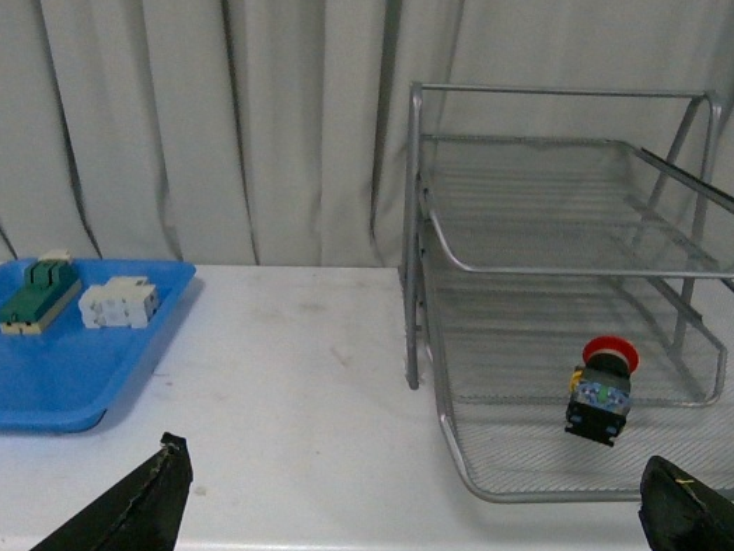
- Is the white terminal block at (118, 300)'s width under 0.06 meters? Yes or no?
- no
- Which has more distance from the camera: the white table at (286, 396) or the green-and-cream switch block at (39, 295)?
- The green-and-cream switch block lies farther out.
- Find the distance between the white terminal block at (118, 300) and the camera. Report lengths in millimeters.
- Its depth is about 614 millimeters.
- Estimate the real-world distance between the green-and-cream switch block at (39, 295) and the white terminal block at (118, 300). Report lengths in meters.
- Somewhere around 0.100 meters.
